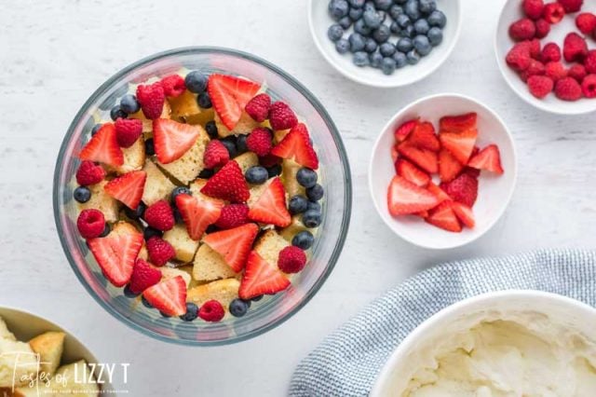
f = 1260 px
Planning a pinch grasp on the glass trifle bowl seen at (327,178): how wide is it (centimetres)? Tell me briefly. About 20.5 cm across.
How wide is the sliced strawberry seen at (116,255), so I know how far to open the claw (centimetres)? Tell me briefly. The sliced strawberry seen at (116,255): about 3.3 cm.
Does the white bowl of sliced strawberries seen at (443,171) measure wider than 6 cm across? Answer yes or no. Yes
